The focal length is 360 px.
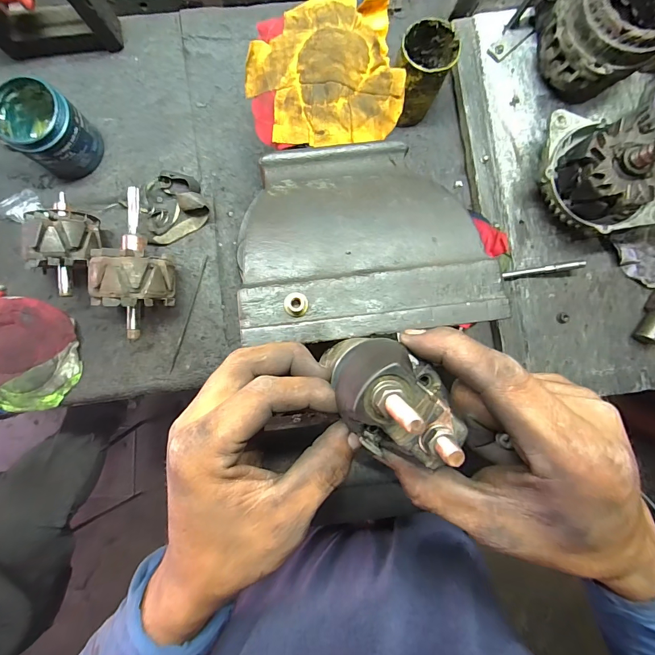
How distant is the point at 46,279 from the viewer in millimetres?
484

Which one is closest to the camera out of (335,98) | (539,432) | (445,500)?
(539,432)

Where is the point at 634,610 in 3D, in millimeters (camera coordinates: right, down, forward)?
(156, 144, 210)

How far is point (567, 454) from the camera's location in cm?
14.9

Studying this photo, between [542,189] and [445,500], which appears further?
[542,189]

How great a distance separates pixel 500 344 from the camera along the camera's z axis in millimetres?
548

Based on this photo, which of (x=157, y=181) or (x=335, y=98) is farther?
(x=157, y=181)

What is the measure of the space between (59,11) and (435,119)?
0.56 m

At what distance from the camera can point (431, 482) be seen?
180 mm

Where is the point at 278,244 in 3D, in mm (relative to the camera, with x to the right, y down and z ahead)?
(-40, -66, 272)

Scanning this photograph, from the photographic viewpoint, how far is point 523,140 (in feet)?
1.76

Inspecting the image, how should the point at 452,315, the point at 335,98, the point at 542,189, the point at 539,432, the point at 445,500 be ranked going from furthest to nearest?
the point at 542,189
the point at 335,98
the point at 452,315
the point at 445,500
the point at 539,432

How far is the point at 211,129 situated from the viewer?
0.52 meters

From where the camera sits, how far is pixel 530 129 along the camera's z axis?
1.762 ft

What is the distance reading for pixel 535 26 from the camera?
51.8cm

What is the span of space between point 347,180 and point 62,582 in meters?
0.82

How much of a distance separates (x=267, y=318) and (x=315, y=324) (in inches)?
1.37

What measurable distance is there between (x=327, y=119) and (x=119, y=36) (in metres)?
0.38

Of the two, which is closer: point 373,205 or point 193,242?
point 373,205

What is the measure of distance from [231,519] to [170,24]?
2.213 ft

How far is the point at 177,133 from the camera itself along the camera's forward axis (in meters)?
0.51

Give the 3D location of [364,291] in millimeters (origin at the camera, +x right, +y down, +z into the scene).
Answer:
(25, -28, 263)

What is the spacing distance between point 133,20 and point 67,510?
0.79m
